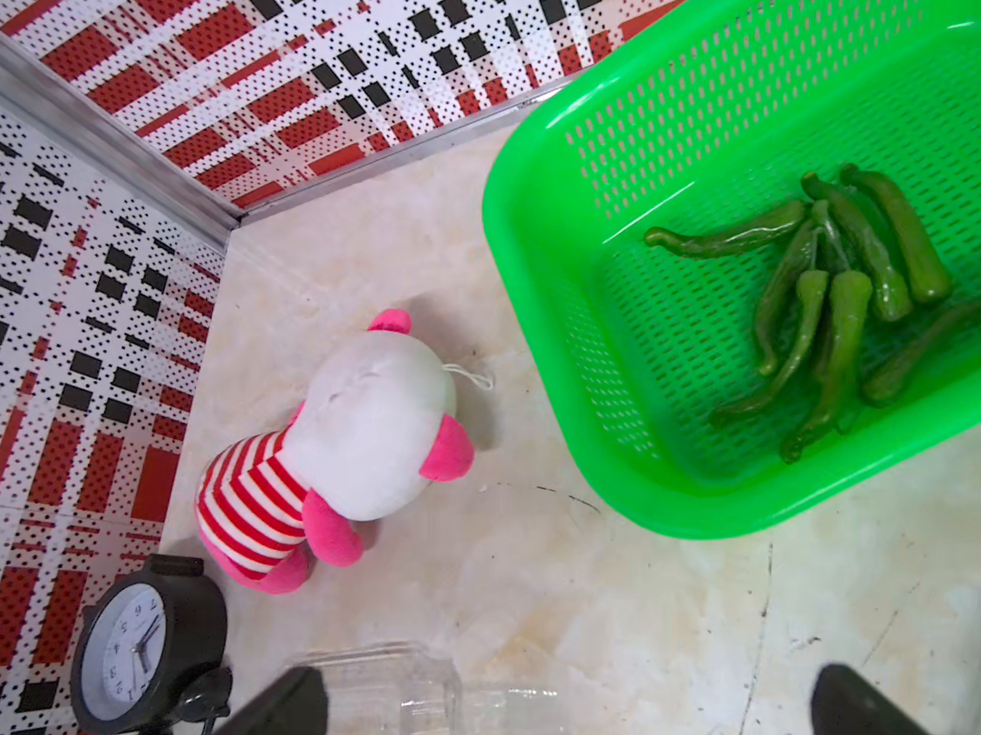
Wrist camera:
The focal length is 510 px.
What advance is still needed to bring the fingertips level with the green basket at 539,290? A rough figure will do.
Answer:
~22 cm.
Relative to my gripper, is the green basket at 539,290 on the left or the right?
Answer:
Left.
